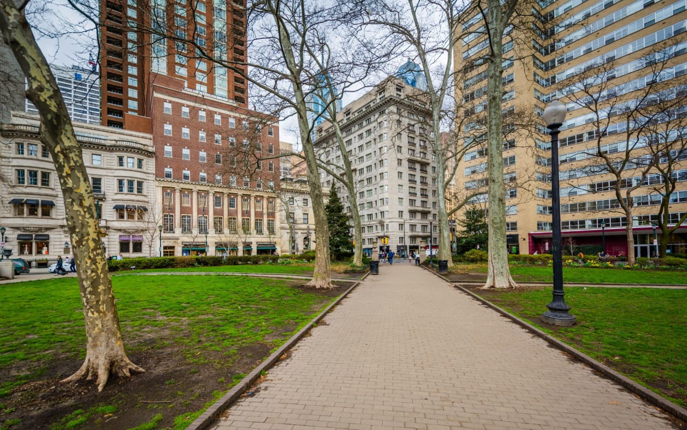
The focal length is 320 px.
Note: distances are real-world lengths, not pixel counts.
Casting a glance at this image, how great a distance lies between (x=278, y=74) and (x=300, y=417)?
12632 millimetres

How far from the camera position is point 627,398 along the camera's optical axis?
4.11 metres

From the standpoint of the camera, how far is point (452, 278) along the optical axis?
18141mm

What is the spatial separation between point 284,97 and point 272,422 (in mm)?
12439

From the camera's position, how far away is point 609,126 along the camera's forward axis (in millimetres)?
45781

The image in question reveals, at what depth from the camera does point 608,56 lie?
46156 mm

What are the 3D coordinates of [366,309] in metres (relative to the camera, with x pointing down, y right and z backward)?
(3.00, 0.73, -10.04)

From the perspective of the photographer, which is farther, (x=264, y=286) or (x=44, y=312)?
(x=264, y=286)

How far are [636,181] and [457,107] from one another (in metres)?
36.5

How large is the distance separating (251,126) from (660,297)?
18364 millimetres

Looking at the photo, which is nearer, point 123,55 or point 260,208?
point 123,55

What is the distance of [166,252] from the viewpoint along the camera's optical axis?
47.8 meters

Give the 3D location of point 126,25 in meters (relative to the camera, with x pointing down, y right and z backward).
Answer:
(-5.03, -5.76, -8.38)

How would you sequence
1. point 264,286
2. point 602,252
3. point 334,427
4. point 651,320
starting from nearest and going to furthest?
point 334,427 < point 651,320 < point 264,286 < point 602,252

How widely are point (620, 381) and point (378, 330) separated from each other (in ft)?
14.2

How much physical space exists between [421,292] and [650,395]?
9721 mm

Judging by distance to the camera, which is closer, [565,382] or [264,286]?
[565,382]

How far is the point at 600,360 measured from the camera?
5297 mm

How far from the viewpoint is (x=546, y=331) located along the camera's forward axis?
275 inches

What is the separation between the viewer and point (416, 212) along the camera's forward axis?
73625mm

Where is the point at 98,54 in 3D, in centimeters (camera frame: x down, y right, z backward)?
(-349, -532, -685)

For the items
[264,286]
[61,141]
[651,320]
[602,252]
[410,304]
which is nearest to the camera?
[61,141]

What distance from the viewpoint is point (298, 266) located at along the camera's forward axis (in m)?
27.7
